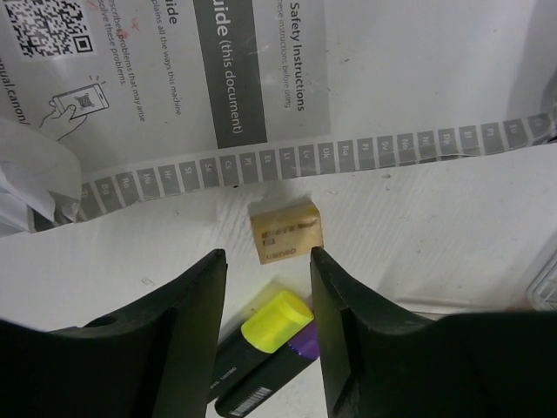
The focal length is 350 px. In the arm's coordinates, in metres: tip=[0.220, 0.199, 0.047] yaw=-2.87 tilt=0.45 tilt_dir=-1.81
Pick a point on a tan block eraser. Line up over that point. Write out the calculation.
Tan block eraser: pixel (286, 232)
Going straight down, the gripper lands at: (262, 239)
Gap right in the image ≈ 0.012 m
Gap up in the image ≈ 0.002 m
Image right, in the arm's axes = (cos(yaw), sin(yaw)) = (cos(-2.87), sin(-2.87)) = (-0.963, -0.268)
Image up, in the arm's axes = (-sin(yaw), cos(yaw)) = (0.268, -0.963)
Move = gap right * image right + gap up * image up = 0.012 * (-0.963, -0.268) + 0.002 * (0.268, -0.963) = (-0.011, -0.005) m
Target = tip + move = (0.220, 0.199) + (-0.011, -0.005) = (0.209, 0.194) m
Length of the move = sqrt((-0.011)^2 + (-0.005)^2) = 0.012 m
Already lined up (within 0.02 m)? 0.012 < 0.02, so yes
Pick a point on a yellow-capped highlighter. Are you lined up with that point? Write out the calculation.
Yellow-capped highlighter: pixel (277, 320)
Going straight down, the gripper lands at: (262, 239)
Gap right in the image ≈ 0.006 m
Gap up in the image ≈ -0.052 m
Image right, in the arm's axes = (cos(yaw), sin(yaw)) = (cos(-2.87), sin(-2.87)) = (-0.963, -0.268)
Image up, in the arm's axes = (-sin(yaw), cos(yaw)) = (0.268, -0.963)
Move = gap right * image right + gap up * image up = 0.006 * (-0.963, -0.268) + (-0.052) * (0.268, -0.963) = (-0.020, 0.048) m
Target = tip + move = (0.220, 0.199) + (-0.020, 0.048) = (0.200, 0.247) m
Length of the move = sqrt((-0.020)^2 + 0.048^2) = 0.052 m
Lined up (within 0.02 m)? 0.052 >= 0.02, so no
